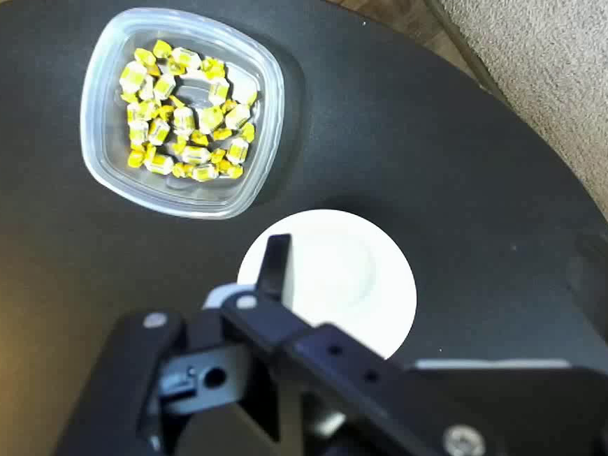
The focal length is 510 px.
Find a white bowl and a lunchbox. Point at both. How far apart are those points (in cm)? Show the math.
White bowl: at (351, 263), depth ≈ 50.8 cm
Lunchbox: at (273, 116), depth ≈ 44.4 cm
Offset in the image plane ≈ 15.1 cm
Depth offset = 50.8 − 44.4 = 6.4 cm
Straight-line distance = √(offset in the image plane² + depth offset²) = √(15.1² + 6.4²) = 16.4 cm
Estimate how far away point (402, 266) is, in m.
0.453
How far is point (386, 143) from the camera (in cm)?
50.0
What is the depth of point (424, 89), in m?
0.488
